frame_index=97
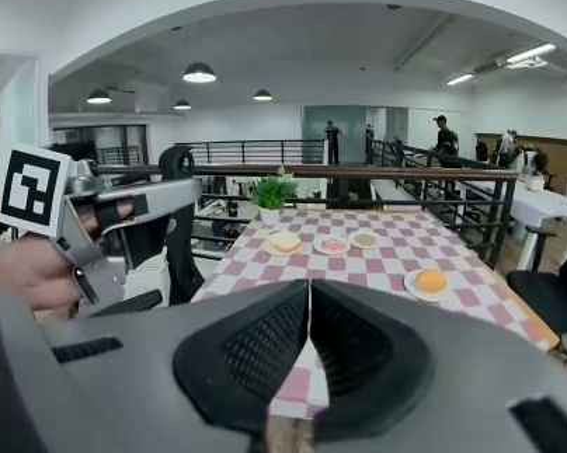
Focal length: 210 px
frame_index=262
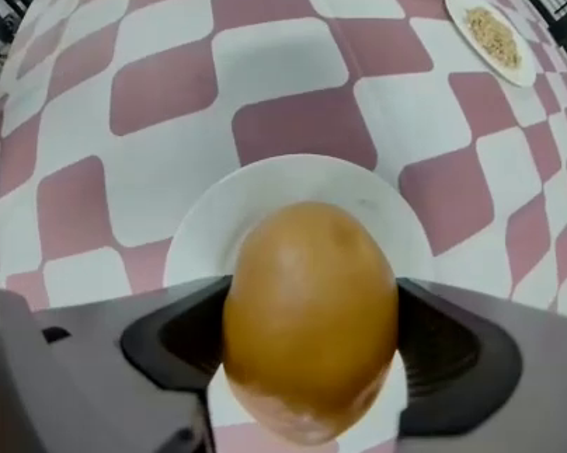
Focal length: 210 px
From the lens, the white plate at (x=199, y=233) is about 11 cm away.
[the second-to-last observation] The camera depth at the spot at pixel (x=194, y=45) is 324 cm.
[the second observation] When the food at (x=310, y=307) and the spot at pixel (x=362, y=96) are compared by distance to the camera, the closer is the food at (x=310, y=307).
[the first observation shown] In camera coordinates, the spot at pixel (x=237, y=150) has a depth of 646 cm.
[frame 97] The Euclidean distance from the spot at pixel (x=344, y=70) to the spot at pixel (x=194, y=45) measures 375 cm.
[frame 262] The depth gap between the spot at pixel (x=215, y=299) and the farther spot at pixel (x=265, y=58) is 4 cm.
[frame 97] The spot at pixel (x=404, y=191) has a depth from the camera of 375 cm.
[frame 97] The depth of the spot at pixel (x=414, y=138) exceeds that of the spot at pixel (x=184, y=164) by 383 cm.
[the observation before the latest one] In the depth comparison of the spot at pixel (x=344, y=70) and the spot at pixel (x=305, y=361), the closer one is the spot at pixel (x=305, y=361).
